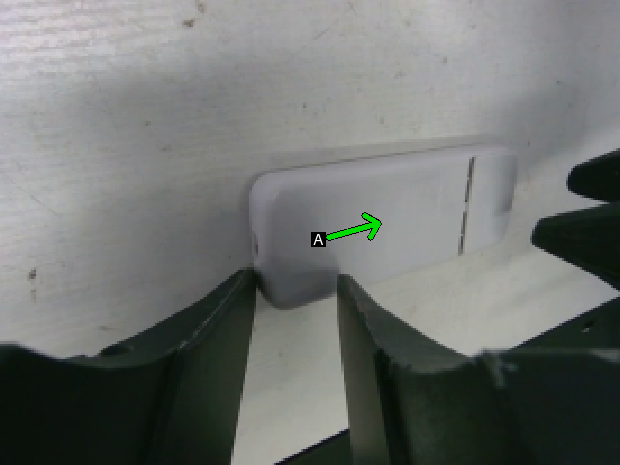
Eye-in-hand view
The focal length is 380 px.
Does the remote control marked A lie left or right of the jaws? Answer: Right
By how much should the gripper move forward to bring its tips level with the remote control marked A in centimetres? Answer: 2.2 cm
